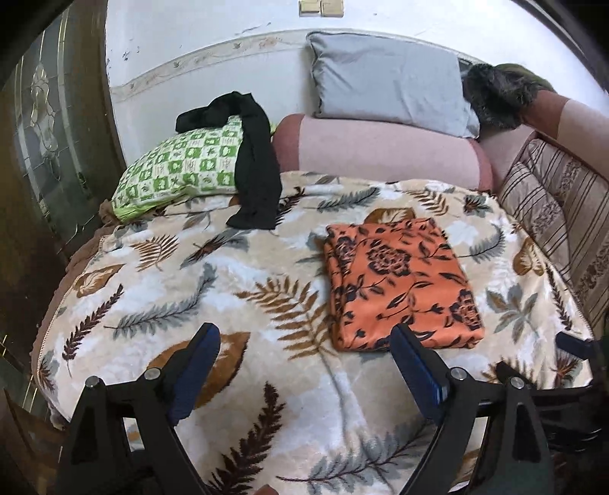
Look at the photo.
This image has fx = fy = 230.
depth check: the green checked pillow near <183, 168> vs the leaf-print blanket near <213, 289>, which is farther The green checked pillow.
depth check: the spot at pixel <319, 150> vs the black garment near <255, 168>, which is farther The spot at pixel <319, 150>.
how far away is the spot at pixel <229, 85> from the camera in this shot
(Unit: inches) 28.8 inches.
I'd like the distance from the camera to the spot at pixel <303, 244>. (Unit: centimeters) 47.8 centimeters.
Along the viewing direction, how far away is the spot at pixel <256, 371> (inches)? 10.7 inches.
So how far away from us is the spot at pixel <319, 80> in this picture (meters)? 0.633 meters.
